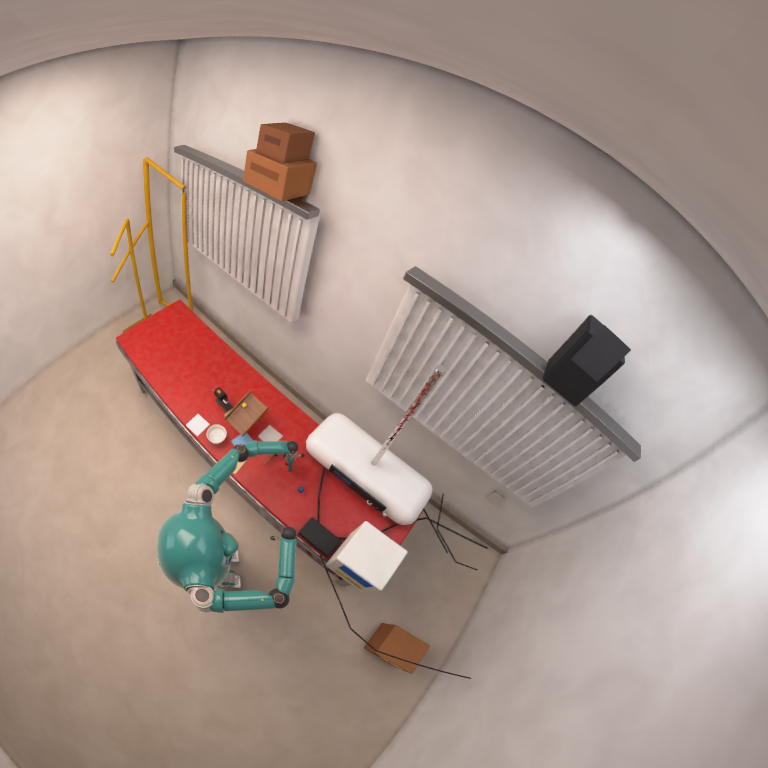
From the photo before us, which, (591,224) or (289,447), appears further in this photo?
(289,447)

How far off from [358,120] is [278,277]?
3.915 feet

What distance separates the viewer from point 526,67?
1.100 ft

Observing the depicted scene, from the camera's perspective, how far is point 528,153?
1.10 meters

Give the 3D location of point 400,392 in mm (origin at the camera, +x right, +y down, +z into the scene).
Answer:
(107, 55, 2184)

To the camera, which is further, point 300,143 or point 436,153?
point 300,143

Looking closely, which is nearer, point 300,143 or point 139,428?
point 300,143

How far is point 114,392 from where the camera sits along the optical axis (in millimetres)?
2522

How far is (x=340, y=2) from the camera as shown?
10.54 inches

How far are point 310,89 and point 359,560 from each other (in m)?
2.53

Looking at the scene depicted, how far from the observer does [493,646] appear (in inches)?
71.19

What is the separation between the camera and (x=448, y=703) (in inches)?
62.54

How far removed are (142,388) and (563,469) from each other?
11.222ft

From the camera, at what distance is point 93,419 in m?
2.30

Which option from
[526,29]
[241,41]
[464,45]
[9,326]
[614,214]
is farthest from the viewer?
[9,326]

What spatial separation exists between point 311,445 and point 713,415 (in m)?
2.33

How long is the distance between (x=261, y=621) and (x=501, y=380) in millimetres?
2326

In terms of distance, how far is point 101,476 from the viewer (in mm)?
2073

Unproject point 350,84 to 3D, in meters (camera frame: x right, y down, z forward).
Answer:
(-0.172, -1.542, 1.257)

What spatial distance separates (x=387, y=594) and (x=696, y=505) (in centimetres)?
225.8

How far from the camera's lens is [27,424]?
1.94 metres

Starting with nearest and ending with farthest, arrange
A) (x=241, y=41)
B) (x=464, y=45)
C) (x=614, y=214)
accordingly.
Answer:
(x=464, y=45) → (x=614, y=214) → (x=241, y=41)

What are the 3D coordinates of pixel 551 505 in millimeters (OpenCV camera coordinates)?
(1238, 898, 2183)
